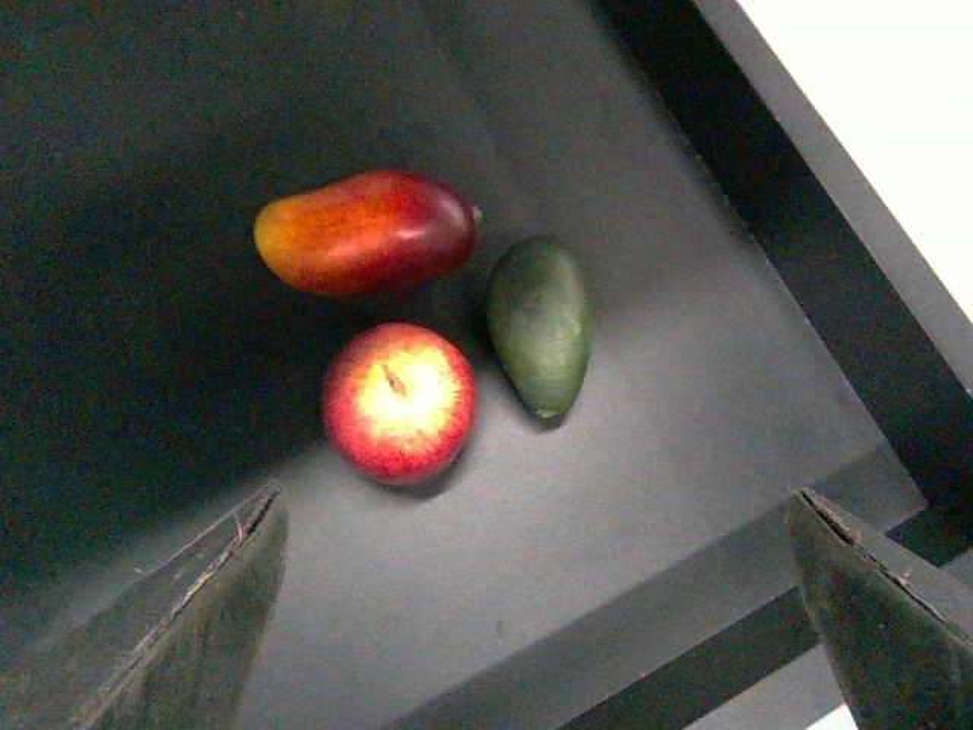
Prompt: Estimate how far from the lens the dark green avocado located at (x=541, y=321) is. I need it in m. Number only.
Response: 0.325

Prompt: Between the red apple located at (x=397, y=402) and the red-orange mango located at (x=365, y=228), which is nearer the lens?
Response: red apple

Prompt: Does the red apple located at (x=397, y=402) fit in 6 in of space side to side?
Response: Yes.

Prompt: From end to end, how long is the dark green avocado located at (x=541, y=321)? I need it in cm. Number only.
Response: 10.2

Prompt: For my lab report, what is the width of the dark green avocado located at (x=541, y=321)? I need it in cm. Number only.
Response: 5.5

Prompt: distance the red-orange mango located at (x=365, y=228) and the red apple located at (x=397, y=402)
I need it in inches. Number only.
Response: 4.1

